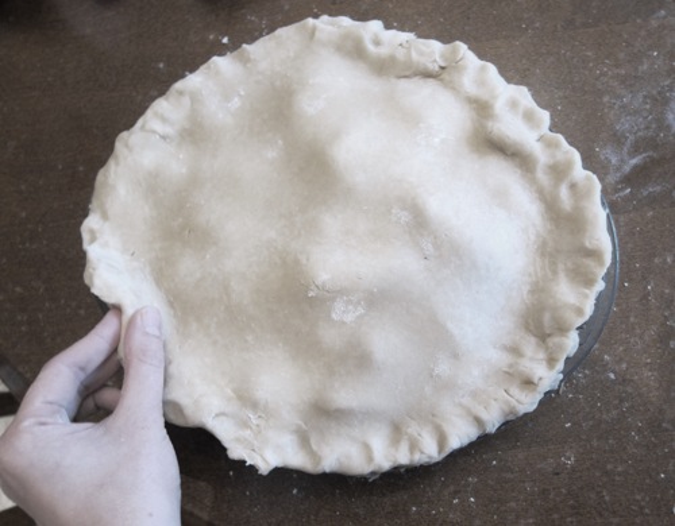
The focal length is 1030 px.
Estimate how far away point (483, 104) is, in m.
0.516
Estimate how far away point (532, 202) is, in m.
0.509
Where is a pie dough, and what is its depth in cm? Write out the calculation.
Position in the image: (350, 248)
Edge pixels: (91, 212), (601, 281)
Apparent size = √((601 - 91)² + (281 - 212)²) = 515 px
True size ≈ 25.0 cm
Depth = focal length · true size / apparent size = 1030 · 25.0 / 515 = 50.0 cm
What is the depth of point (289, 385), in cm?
49.8
